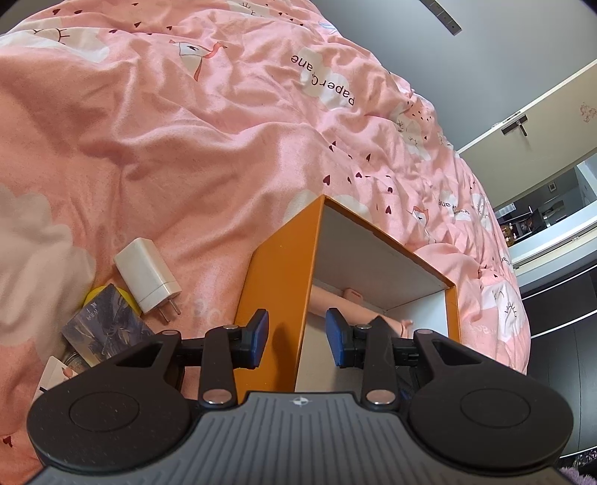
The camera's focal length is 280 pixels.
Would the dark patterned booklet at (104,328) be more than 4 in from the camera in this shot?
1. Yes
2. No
1
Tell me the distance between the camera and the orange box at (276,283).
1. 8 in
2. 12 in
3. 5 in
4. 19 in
1
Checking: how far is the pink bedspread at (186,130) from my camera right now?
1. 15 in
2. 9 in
2
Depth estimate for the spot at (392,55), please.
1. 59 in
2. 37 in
1
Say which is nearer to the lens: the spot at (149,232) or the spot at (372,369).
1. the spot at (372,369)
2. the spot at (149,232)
1
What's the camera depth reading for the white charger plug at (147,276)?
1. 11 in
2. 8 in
2
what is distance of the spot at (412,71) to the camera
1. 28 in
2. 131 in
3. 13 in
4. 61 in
4
